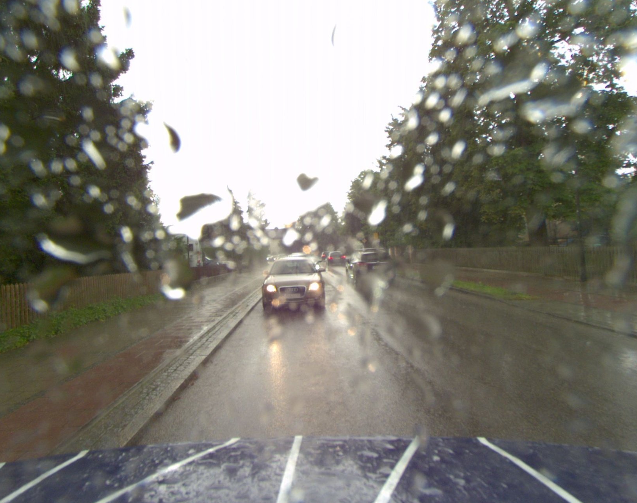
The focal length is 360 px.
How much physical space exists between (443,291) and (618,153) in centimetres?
901

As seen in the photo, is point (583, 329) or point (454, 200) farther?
point (454, 200)

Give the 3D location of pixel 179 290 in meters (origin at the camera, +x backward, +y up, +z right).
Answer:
(-14.43, -1.64, -5.79)

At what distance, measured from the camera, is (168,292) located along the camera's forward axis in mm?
13094

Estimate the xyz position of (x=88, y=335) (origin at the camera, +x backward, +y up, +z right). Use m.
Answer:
(-7.72, -1.90, -5.21)

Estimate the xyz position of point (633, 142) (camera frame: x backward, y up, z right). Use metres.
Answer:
(-15.10, 4.33, 12.54)

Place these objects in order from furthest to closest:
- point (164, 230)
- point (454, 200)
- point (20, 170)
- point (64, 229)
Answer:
point (454, 200) → point (164, 230) → point (64, 229) → point (20, 170)

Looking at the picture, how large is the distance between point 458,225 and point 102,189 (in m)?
17.7

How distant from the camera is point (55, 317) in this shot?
7.00m

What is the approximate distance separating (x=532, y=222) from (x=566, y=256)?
4.86 m

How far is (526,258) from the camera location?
14.1m

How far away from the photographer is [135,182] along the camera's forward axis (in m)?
8.06

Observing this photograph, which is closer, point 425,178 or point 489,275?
point 489,275

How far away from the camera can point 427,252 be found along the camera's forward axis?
79.4 feet

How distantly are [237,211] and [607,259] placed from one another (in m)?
33.5

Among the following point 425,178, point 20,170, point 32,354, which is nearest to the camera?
point 32,354

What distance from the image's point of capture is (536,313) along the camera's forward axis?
837 cm

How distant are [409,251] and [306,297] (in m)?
20.3

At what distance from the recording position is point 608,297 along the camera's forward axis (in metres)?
9.08

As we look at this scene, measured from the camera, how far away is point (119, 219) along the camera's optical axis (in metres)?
8.52

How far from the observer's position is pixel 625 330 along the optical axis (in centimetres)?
656

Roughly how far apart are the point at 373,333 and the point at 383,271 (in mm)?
7435
